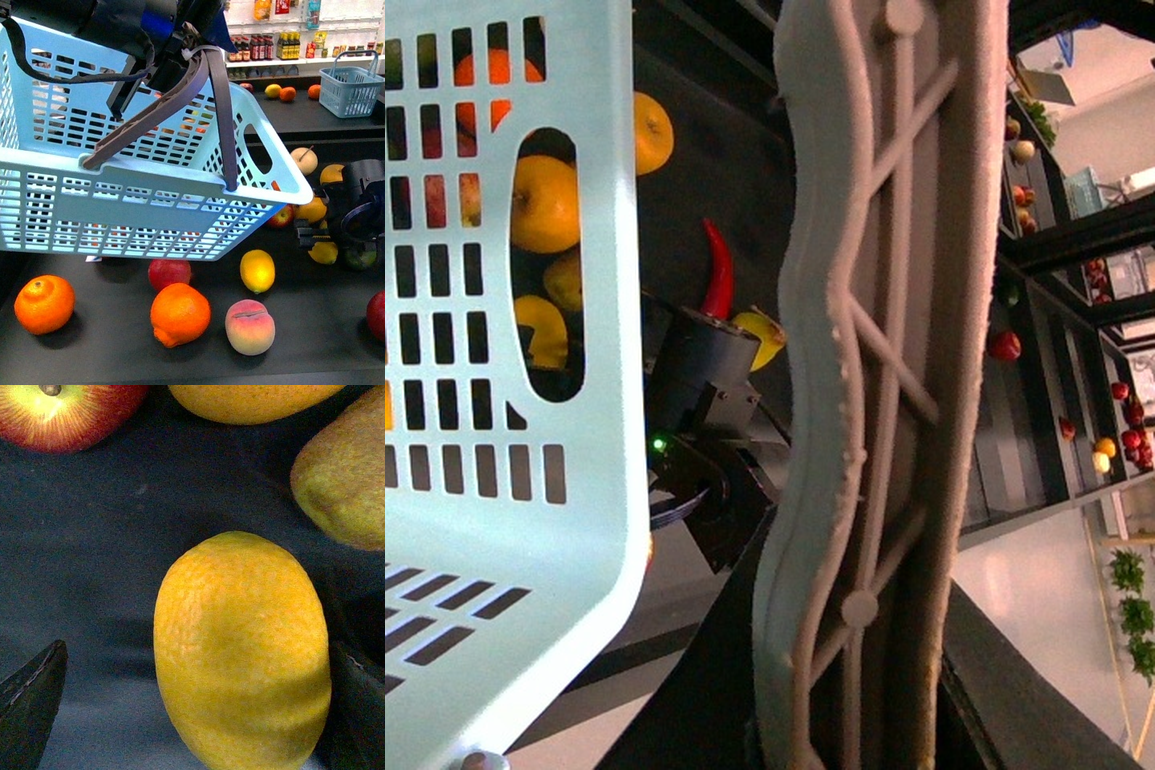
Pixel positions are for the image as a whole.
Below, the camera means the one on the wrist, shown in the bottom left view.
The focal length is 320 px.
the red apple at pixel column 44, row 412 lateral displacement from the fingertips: 5 centimeters left
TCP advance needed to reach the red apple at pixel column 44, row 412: 4 centimeters
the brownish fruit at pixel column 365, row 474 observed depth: 10 centimeters
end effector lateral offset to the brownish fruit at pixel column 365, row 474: 5 centimeters right
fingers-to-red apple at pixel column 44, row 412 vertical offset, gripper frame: 7 centimeters up
